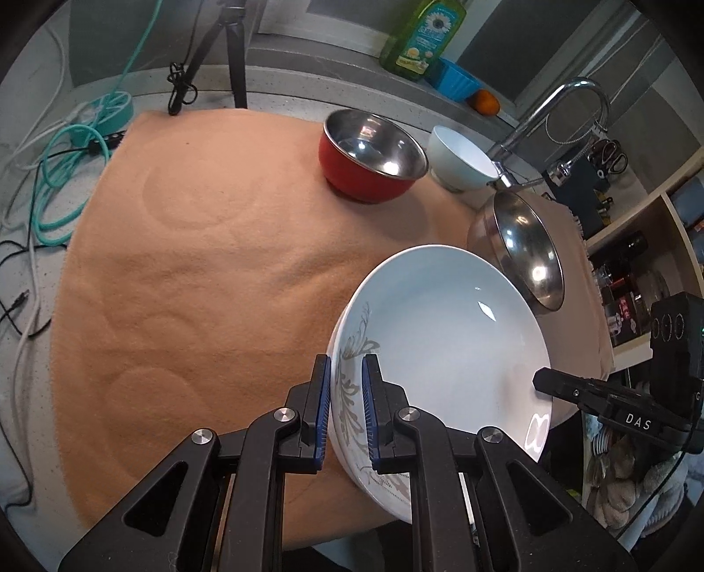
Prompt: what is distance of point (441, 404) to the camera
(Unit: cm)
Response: The depth is 15.8 centimetres.

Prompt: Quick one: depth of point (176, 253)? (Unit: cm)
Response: I'd estimate 17.5 centimetres.

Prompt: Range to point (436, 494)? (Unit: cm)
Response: It's roughly 4.6 centimetres from the lens.

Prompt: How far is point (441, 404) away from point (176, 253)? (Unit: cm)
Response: About 21.8 centimetres.

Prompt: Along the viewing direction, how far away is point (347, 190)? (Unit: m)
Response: Approximately 0.237 metres.

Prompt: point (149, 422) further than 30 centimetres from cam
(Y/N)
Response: N

